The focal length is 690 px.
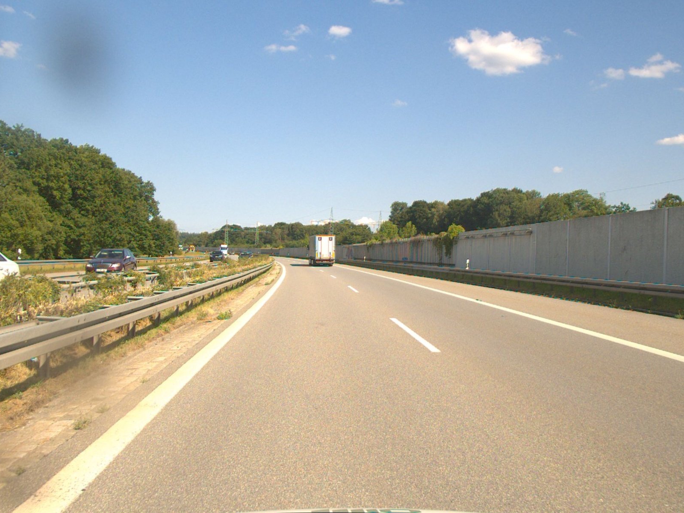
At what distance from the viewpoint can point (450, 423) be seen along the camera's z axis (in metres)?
6.33

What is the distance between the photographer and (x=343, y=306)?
20.6m

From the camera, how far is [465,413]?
676cm

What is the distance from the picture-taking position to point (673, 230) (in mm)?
22555

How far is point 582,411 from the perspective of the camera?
6888 mm

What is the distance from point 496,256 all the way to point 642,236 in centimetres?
1684

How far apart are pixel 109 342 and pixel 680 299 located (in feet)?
53.9

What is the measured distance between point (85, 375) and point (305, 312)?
10.2m

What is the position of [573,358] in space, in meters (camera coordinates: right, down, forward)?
(3.45, 1.45, 10.34)

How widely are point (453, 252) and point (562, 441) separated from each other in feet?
151

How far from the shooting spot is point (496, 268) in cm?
4112

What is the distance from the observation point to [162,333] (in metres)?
12.8

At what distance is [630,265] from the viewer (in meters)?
25.3

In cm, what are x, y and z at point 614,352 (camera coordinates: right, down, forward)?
(434, 146, 1111)

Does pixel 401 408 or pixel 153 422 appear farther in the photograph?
pixel 401 408

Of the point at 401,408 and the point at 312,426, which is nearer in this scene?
the point at 312,426

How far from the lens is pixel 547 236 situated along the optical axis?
110 feet

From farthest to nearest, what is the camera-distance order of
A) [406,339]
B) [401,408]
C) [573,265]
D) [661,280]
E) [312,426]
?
[573,265], [661,280], [406,339], [401,408], [312,426]

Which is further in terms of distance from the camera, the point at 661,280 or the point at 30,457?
the point at 661,280

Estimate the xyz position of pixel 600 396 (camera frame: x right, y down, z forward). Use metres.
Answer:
(2.83, 1.47, 7.61)

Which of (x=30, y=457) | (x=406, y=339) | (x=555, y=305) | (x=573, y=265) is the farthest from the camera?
(x=573, y=265)

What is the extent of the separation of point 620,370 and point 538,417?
3243mm

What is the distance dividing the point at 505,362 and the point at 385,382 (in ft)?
8.13
